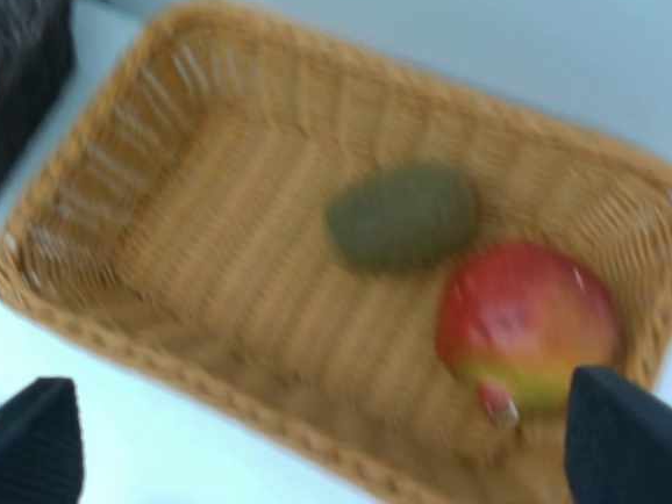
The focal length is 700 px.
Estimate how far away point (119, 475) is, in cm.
35.9
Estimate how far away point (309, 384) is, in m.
0.346
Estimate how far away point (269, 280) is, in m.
0.371
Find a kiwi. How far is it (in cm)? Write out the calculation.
Location: (408, 216)
Edges: (330, 232), (474, 202)
Apparent size = √((474 - 330)² + (232 - 202)²) = 147 px
Real size ≈ 7.2 cm
Distance from the camera = focal length · real size / apparent size = 700 · 7.2 / 147 = 34.3 cm
